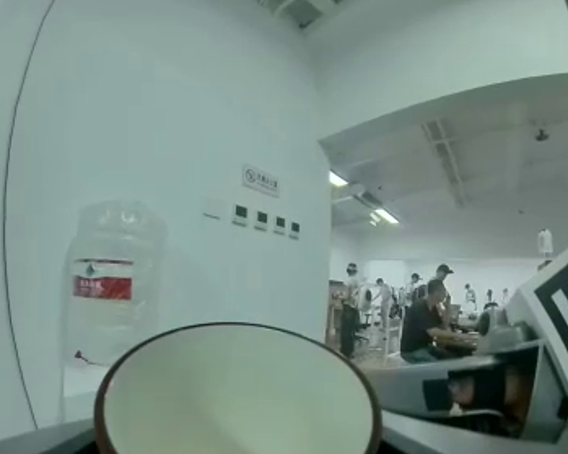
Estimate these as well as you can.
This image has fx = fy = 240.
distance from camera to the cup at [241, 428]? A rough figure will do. 7 centimeters
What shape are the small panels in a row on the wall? They are roughly square.
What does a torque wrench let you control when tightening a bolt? How much torque is applied
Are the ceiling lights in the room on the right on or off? On
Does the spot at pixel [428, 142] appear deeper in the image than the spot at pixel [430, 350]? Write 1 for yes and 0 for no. 1
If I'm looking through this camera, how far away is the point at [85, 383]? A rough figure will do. 38 centimeters
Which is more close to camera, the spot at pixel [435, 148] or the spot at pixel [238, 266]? The spot at pixel [238, 266]
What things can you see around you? I can see a pale round object with a dark rim, a large clear water bottle with a red label, a wall sign, a row of small wall panels, and people working in a room.
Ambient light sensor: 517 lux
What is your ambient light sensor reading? 517 lux
